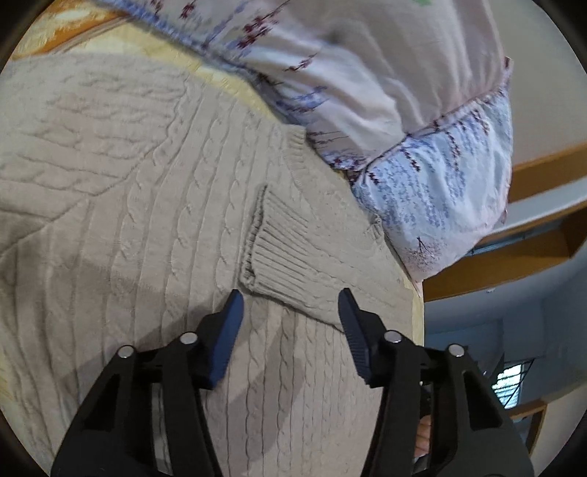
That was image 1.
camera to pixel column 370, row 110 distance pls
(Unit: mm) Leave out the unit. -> 201
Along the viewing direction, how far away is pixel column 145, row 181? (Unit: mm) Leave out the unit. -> 91
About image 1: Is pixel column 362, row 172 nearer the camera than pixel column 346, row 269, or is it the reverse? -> pixel column 346, row 269
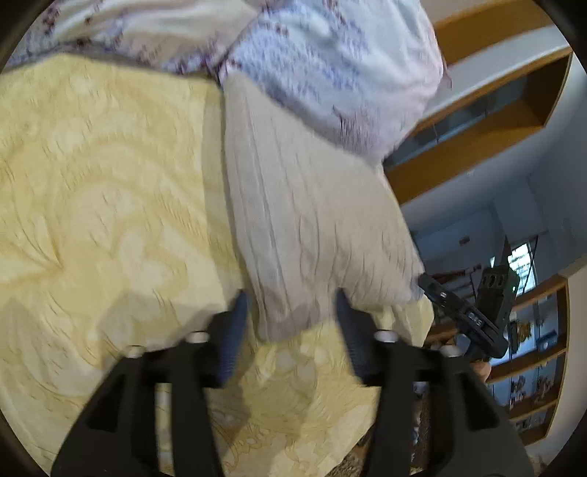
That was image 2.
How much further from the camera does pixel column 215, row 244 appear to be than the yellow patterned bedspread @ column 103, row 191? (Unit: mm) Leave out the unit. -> 47
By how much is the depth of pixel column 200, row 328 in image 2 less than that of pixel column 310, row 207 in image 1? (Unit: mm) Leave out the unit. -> 95
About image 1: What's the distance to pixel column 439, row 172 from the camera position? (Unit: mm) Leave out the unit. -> 271
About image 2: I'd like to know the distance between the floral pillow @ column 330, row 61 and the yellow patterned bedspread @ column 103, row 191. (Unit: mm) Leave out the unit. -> 277
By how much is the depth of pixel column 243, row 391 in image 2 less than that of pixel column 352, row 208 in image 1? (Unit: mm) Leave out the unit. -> 173
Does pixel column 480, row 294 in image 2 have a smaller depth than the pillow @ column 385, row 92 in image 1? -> Nope
